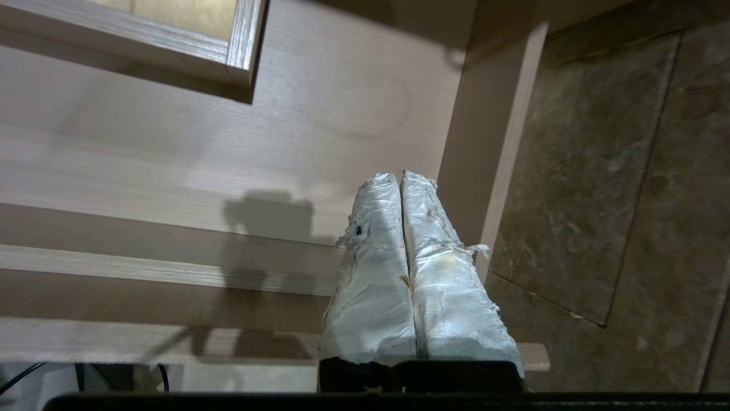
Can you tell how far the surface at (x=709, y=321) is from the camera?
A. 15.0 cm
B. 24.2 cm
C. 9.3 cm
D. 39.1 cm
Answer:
B
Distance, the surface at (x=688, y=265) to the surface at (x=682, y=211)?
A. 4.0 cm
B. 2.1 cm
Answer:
A
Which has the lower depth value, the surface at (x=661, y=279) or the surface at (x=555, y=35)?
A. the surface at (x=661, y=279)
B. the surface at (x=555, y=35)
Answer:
A
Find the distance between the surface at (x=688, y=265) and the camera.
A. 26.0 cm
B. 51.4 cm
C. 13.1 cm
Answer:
A
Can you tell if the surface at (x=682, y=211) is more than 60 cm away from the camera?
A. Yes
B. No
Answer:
B
